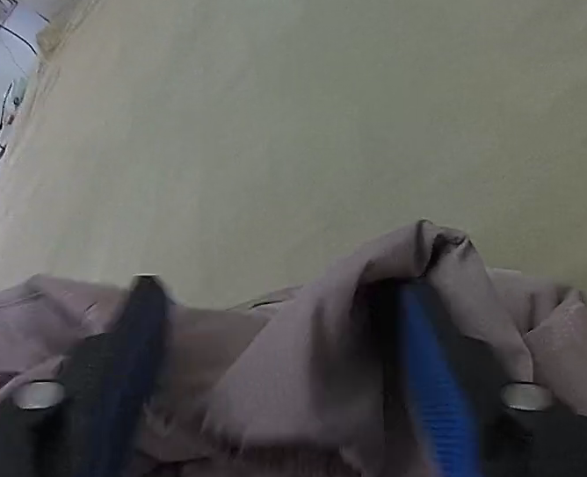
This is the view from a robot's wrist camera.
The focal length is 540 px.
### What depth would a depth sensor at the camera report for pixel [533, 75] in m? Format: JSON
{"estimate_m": 0.234}

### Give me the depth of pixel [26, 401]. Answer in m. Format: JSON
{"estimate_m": 0.074}

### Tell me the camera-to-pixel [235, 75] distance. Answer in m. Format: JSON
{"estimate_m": 0.457}

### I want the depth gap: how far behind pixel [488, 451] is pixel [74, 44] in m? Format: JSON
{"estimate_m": 1.068}

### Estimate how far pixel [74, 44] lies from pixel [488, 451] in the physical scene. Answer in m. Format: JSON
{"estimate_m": 1.287}

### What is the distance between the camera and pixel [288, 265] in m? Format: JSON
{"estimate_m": 0.297}

